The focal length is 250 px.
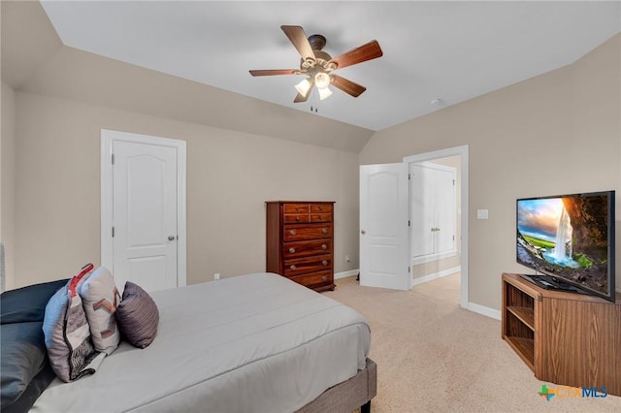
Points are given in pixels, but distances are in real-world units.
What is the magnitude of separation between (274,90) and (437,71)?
179cm

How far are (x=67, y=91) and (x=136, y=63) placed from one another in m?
0.79

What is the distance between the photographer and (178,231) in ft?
10.4

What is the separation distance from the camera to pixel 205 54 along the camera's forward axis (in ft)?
7.42

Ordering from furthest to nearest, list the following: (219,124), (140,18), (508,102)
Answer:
(219,124) > (508,102) > (140,18)

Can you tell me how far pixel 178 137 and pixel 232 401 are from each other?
10.0 feet

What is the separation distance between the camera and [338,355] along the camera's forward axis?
137 cm

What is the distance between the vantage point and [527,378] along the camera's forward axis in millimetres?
1876

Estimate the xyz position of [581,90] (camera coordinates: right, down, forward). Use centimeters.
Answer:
(248, -106, 227)

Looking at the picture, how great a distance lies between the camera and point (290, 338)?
4.17ft

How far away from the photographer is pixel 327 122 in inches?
158

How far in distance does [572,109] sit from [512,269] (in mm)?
1687

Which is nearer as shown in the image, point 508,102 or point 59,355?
point 59,355

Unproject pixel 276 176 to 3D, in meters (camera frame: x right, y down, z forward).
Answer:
(-0.55, -0.48, 4.00)

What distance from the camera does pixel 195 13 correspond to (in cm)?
178

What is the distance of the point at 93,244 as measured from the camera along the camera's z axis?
2.70 meters

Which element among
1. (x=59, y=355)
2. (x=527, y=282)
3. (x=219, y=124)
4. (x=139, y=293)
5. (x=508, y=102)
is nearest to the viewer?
(x=59, y=355)

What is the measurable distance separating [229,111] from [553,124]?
361 centimetres

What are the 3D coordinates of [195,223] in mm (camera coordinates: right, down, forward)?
(-1526, 225, 3297)

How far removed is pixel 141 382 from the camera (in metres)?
0.97

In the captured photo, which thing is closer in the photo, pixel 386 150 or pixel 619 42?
pixel 619 42

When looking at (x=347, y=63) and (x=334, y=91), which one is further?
(x=334, y=91)

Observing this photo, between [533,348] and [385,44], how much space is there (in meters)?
2.94
